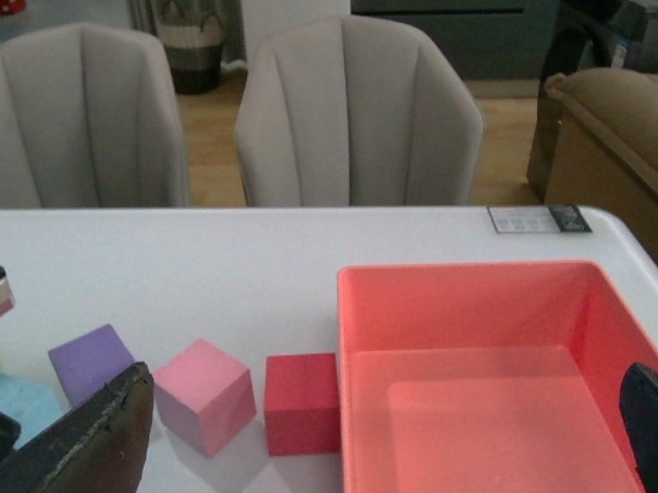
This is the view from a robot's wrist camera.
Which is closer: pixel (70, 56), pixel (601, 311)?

pixel (601, 311)

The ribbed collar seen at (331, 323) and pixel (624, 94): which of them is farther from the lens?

Can't see any ribbed collar.

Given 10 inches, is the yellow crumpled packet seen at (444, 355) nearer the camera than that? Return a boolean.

Yellow crumpled packet not found.

